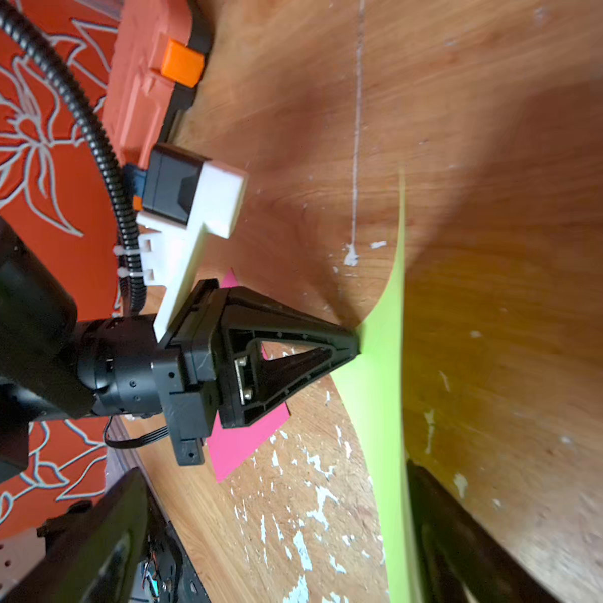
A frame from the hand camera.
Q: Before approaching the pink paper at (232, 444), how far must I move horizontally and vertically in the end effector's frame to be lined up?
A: 0.043 meters left; 0.172 meters down
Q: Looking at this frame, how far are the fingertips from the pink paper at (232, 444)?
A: 0.241 meters
